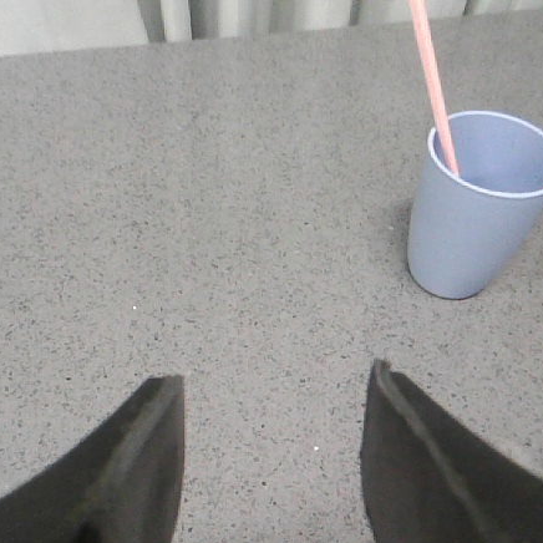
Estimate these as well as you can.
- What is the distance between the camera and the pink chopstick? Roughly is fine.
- 0.36 m
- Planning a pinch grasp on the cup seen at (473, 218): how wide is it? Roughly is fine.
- 0.07 m
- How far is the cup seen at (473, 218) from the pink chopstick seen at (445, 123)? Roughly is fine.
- 0.06 m
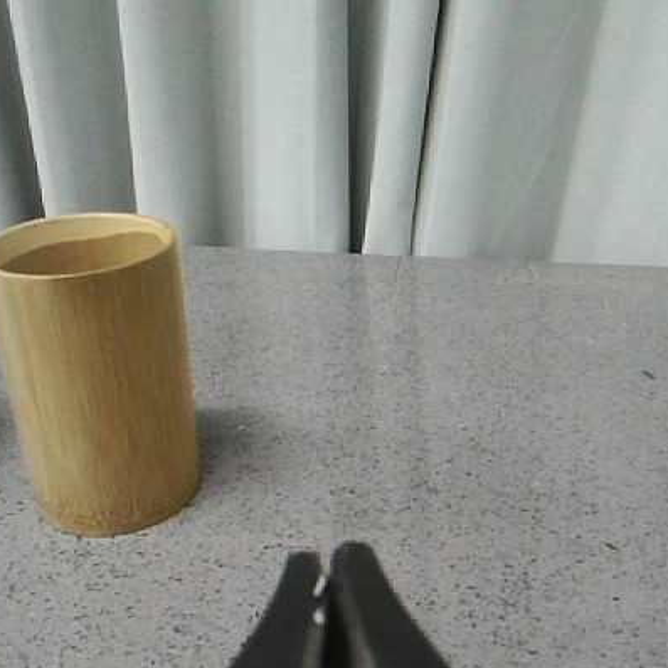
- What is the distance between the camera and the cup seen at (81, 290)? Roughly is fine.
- 0.32 m
